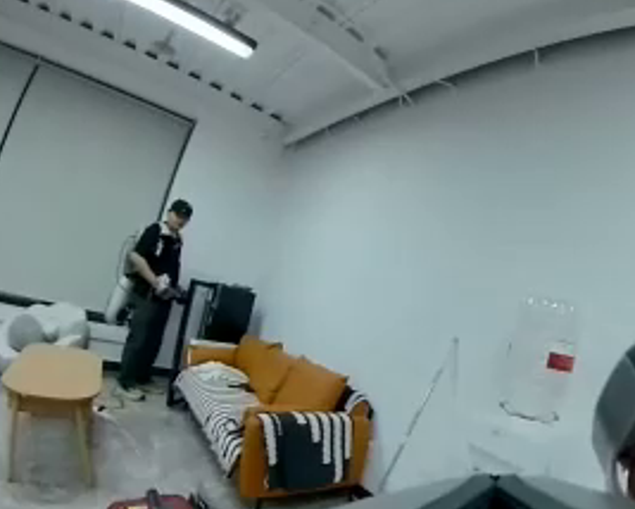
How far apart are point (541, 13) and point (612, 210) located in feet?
4.11

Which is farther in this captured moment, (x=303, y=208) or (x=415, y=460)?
(x=303, y=208)

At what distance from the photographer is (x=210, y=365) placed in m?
2.78

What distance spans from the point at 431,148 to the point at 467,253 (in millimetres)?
837

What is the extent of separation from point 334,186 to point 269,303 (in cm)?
124.6

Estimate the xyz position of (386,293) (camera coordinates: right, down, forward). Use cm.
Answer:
(39.5, 23.0, 215.0)

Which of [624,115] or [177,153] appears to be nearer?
[624,115]

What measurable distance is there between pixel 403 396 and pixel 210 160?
10.542 feet

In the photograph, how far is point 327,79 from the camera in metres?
3.13

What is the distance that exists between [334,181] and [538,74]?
6.124 ft

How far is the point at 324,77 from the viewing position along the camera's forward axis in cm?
309.6

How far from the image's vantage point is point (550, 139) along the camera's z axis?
145.1cm

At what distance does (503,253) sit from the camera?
4.926 ft

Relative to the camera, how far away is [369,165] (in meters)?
2.77

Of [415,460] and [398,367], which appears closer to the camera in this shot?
[415,460]

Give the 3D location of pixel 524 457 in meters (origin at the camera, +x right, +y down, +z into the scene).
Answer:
(0.588, 0.638, 0.878)

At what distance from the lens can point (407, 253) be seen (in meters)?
2.08

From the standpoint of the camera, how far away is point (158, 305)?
3.27 m

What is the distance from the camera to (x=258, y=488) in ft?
5.21

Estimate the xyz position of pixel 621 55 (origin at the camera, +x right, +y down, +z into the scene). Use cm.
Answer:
(131.0, -104.6, 122.6)

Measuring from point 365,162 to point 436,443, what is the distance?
6.857 ft

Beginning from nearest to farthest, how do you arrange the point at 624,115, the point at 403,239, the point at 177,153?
1. the point at 624,115
2. the point at 403,239
3. the point at 177,153

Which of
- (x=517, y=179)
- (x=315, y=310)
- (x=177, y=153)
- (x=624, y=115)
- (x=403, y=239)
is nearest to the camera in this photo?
(x=624, y=115)
